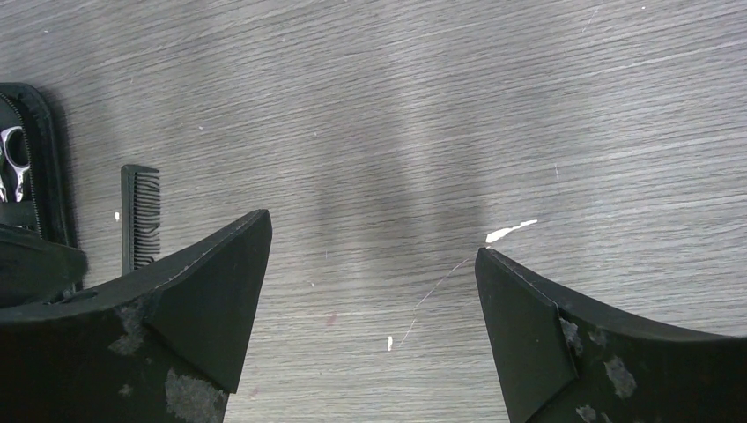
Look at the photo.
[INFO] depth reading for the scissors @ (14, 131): 9 in.
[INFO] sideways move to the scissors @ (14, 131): Left: 9 in.
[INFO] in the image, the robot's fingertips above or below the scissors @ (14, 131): Below.
